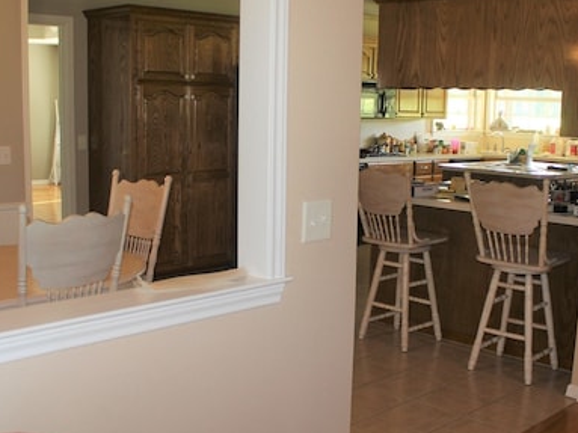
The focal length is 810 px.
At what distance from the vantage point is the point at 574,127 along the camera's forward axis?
15.3 ft

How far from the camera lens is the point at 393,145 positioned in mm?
9550

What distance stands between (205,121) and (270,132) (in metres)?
4.40

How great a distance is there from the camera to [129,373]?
6.80 feet

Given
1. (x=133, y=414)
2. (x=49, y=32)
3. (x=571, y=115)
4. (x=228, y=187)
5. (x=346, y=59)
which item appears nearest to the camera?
(x=133, y=414)

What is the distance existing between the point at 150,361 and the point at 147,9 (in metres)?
4.55

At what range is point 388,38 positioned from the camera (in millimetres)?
5572

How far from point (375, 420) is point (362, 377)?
0.57 m

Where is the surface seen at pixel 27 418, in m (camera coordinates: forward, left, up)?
(1.89, 0.60, -0.47)

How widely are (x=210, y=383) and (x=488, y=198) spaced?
8.05 feet

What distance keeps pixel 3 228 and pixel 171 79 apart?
1.95 metres

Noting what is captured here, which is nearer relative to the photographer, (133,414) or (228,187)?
(133,414)

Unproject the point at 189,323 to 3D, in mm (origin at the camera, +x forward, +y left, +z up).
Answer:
(2192, 269, -290)

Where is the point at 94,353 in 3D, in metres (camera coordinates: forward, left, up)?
(2.00, 0.48, -0.34)

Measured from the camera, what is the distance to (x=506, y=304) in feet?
14.6

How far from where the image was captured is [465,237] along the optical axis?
4977 mm

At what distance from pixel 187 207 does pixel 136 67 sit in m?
1.19

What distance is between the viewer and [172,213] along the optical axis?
6.48 metres

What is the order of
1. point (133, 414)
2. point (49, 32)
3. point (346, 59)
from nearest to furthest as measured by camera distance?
point (133, 414), point (346, 59), point (49, 32)

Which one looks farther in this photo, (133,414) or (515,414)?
(515,414)

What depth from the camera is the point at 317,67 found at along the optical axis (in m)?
2.40

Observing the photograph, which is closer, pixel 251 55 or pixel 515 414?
pixel 251 55

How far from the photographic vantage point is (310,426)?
102 inches
